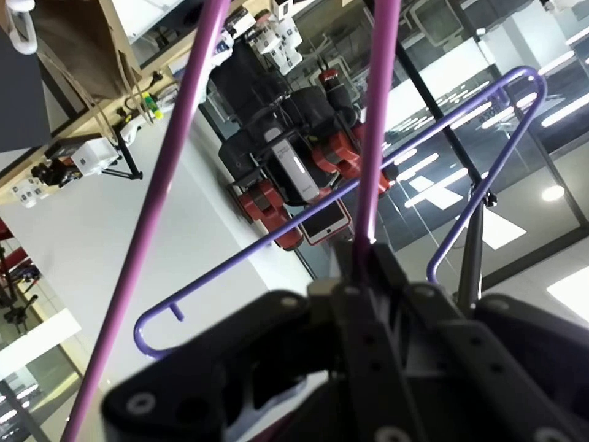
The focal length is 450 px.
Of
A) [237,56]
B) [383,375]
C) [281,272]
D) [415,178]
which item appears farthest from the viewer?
[415,178]

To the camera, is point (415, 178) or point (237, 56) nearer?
point (237, 56)

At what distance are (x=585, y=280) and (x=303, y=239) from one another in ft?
5.218

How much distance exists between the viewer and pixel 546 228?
10.528 ft

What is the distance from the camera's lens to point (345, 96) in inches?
95.82

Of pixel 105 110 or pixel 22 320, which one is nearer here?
pixel 105 110

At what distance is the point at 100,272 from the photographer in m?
2.351

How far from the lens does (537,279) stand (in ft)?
9.512

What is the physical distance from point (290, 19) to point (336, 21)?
3027 mm

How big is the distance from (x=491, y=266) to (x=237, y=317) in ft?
11.487

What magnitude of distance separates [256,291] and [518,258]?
1.943 meters

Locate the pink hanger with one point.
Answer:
(375,123)

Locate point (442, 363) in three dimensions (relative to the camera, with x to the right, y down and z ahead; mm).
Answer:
(33, 32, 100)

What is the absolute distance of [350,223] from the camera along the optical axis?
235.2 cm

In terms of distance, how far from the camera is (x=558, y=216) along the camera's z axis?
3193 mm

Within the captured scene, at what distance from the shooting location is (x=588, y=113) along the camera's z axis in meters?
3.321

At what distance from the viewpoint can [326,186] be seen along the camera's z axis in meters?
2.477

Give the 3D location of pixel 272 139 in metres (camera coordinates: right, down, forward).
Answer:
(-0.120, -0.430, 2.380)
